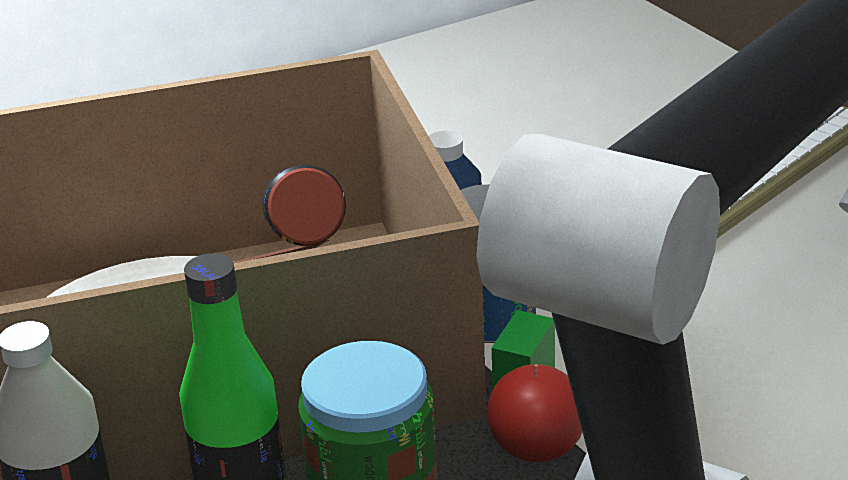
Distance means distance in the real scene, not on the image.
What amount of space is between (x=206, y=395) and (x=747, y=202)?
61.5 cm

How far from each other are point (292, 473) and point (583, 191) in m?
0.507

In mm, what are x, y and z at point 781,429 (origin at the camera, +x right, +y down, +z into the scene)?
(263, 140, 1122)

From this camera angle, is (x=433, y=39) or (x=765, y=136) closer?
(x=765, y=136)

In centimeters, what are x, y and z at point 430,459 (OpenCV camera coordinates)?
(0.4, 14.3, 99.3)

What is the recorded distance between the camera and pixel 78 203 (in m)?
1.293

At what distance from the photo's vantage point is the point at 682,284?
67.8cm

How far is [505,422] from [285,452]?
16.7cm

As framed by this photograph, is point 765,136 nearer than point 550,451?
Yes

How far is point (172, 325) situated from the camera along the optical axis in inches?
40.64

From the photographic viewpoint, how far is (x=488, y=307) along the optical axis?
1.205 metres

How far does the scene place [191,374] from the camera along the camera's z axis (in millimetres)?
944

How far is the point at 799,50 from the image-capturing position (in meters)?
0.819

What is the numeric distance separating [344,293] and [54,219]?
1.168ft

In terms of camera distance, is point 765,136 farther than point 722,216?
No

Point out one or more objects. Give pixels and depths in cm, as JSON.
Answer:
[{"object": "bottle", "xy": [226, 384], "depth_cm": 93.6}]

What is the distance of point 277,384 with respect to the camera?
42.56 inches

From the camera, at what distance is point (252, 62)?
1.652 m
